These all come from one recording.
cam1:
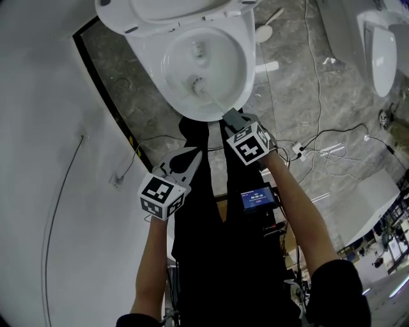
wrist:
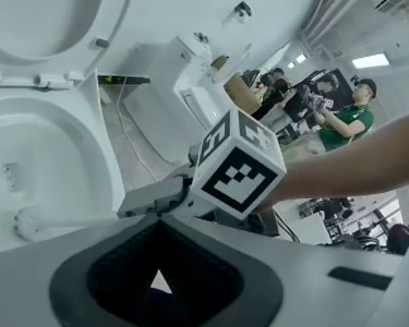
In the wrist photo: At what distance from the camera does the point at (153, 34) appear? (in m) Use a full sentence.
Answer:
The point at (153, 34) is at a depth of 0.96 meters.
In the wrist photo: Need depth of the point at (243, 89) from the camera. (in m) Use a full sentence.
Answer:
The camera's distance to the point at (243, 89) comes out to 2.35 meters.
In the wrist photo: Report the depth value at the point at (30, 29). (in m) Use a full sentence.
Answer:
Looking through the camera, the point at (30, 29) is about 0.20 meters away.
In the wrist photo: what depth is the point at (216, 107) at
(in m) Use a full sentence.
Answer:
The range from the camera to the point at (216, 107) is 1.33 meters.
